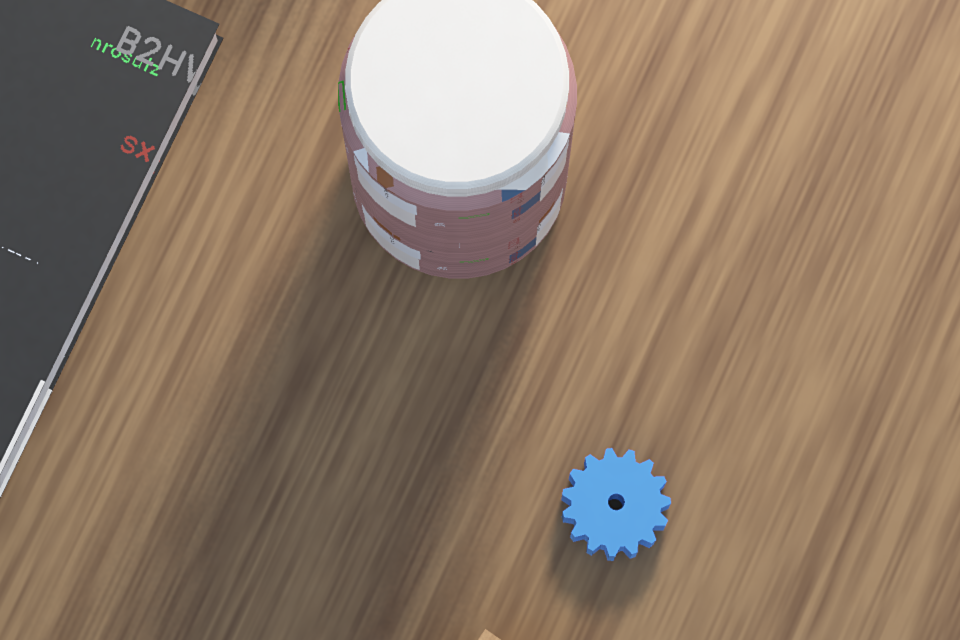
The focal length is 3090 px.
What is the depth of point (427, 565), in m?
1.134
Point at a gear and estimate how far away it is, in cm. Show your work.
Location: (623, 488)
Edges: (571, 482), (663, 528)
Apparent span = sqrt((663 - 571)^2 + (528 - 482)^2) = 103 px
True span: about 3.8 cm
Distance from the camera = focal length * true span / apparent span = 3090 * 3.8 / 103 = 114.0 cm
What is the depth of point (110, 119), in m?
1.145
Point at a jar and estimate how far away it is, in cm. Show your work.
Location: (458, 130)
Edges: (344, 139), (571, 139)
Apparent span = 571 - 344 = 227 px
True span: about 7.6 cm
Distance from the camera = focal length * true span / apparent span = 3090 * 7.6 / 227 = 103.5 cm
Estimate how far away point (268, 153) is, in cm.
116.3
